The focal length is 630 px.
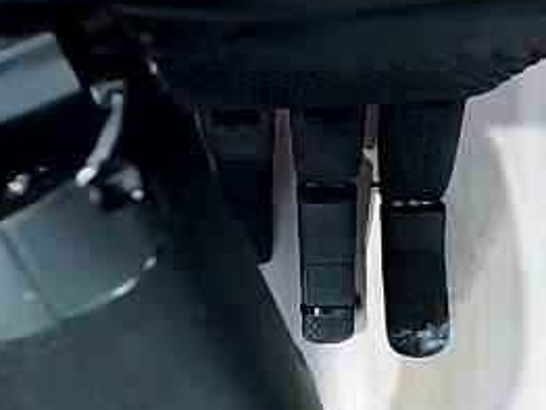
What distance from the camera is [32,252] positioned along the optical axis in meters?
0.056

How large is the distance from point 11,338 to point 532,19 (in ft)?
0.187

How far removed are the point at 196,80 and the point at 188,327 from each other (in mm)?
26

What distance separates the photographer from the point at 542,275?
0.484 feet

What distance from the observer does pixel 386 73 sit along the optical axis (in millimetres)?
69

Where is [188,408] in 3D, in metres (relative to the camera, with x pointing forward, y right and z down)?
(0.063, -0.009, 0.021)

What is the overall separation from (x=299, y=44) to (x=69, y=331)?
35mm

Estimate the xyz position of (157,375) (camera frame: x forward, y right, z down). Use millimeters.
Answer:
(61, -11, 17)

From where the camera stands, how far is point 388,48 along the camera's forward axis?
0.063m

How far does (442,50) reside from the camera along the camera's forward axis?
0.065 metres

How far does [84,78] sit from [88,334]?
0.076 ft

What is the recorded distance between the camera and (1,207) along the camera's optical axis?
5.7 cm

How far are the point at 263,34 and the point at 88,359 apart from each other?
0.113 feet

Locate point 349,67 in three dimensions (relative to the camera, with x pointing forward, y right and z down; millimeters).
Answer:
(67, 8, -14)

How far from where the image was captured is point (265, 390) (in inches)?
2.67

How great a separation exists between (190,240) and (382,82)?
0.028 meters

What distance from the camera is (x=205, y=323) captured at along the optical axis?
0.207 ft

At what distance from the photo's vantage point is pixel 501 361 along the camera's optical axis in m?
0.150
